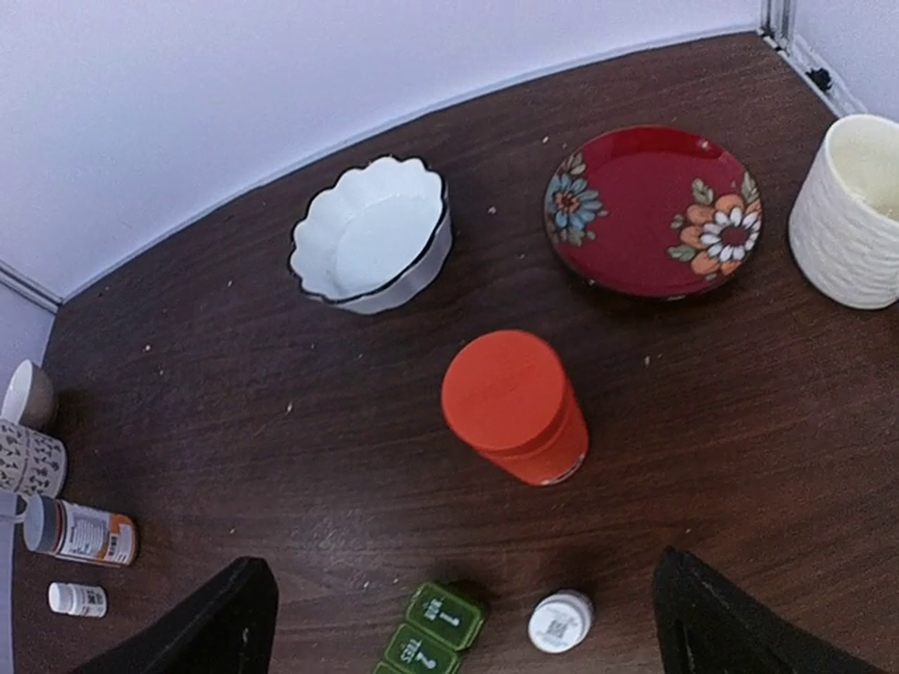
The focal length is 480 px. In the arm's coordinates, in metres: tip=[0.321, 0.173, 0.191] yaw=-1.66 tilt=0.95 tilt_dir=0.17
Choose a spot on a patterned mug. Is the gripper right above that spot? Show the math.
Patterned mug: at (844, 221)
Spot straight below the gripper: (577, 569)
Gap right in the picture ~ 0.187 m
Gap up in the picture ~ 0.150 m
Picture right, in the arm's axes = (cos(yaw), sin(yaw)) = (cos(-1.66), sin(-1.66)) = (-0.089, -0.996)
Picture up, in the arm's axes = (-sin(yaw), cos(yaw)) = (0.996, -0.089)
Move = gap right * picture right + gap up * picture up = 0.187 * (-0.089, -0.996) + 0.150 * (0.996, -0.089) = (0.133, -0.200) m
Target = tip + move = (0.321, 0.173) + (0.133, -0.200) = (0.454, -0.027) m
Distance to move = sqrt(0.133**2 + (-0.200)**2) = 0.240 m
Lined up (within 0.02 m)? 0.240 >= 0.02, so no
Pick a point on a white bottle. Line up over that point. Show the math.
White bottle: at (559, 625)
Spot straight below the gripper: (577, 569)
Gap right in the picture ~ -0.003 m
Gap up in the picture ~ -0.025 m
Picture right, in the arm's axes = (cos(yaw), sin(yaw)) = (cos(-1.66), sin(-1.66)) = (-0.089, -0.996)
Picture up, in the arm's axes = (-sin(yaw), cos(yaw)) = (0.996, -0.089)
Move = gap right * picture right + gap up * picture up = -0.003 * (-0.089, -0.996) + (-0.025) * (0.996, -0.089) = (-0.025, 0.005) m
Target = tip + move = (0.321, 0.173) + (-0.025, 0.005) = (0.296, 0.178) m
Distance to move = sqrt((-0.025)**2 + 0.005**2) = 0.025 m
Lined up to begin with (within 0.02 m)? 0.025 >= 0.02, so no
